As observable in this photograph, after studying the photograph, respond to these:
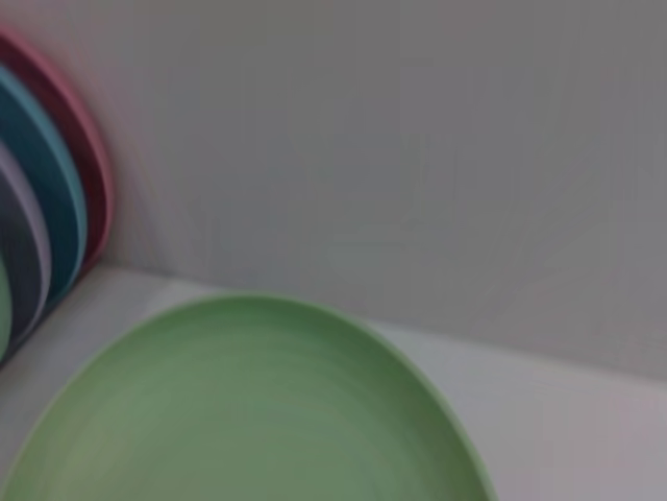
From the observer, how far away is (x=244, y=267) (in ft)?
1.473

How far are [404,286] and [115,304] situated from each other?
209 millimetres

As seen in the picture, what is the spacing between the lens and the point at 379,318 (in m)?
0.438

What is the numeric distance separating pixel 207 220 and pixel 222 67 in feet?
0.389

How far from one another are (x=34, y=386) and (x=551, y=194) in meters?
0.331

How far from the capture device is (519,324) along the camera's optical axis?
1.327ft

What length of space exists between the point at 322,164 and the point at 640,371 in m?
0.238

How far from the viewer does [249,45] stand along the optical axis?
330mm

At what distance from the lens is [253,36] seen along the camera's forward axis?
325 millimetres

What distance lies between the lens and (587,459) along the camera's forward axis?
1.198ft

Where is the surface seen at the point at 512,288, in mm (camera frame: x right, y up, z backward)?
(105, -22, -389)

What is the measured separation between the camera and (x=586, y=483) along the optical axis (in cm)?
35.3

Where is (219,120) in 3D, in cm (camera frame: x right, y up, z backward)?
(-7.1, 7.7, -37.2)

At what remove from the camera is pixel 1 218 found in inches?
13.40

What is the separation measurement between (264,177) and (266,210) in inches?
0.99

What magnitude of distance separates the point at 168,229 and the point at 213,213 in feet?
0.144

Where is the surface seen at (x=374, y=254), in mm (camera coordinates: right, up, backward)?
(22, -1, -403)

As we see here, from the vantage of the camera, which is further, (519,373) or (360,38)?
(519,373)

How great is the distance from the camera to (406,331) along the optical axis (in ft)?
1.444
